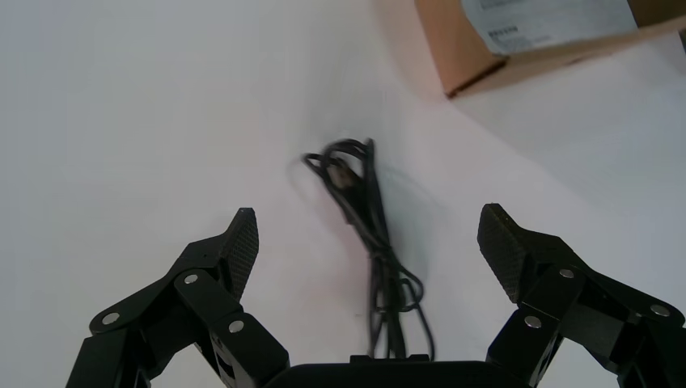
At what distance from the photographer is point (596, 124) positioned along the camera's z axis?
24.9 cm

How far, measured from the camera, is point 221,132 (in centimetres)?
17.7

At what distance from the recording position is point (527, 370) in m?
0.067

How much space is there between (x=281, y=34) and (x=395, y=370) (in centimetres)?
17.7

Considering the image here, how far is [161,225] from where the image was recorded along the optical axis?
0.166 m

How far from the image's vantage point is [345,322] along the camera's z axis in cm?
18.7

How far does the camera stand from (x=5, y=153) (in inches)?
5.90

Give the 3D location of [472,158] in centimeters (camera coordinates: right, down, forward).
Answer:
(7.9, -2.5, 21.7)

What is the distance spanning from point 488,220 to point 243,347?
105 mm

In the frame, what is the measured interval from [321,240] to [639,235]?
234 mm

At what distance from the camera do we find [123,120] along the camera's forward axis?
164 millimetres

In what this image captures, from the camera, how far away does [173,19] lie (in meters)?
0.173

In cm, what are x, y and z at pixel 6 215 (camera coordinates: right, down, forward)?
(-14.4, 0.7, 14.8)

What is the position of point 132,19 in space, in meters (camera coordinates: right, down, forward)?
(-0.102, -0.086, 0.168)

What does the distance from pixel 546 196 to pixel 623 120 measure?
9.5cm

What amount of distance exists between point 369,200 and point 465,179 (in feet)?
0.223

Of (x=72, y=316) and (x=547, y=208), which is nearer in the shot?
(x=72, y=316)

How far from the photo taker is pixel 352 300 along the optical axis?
0.621 feet

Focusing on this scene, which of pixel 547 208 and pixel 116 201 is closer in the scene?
pixel 116 201

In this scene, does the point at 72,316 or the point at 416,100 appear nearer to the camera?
the point at 72,316

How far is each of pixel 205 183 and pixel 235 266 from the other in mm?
69
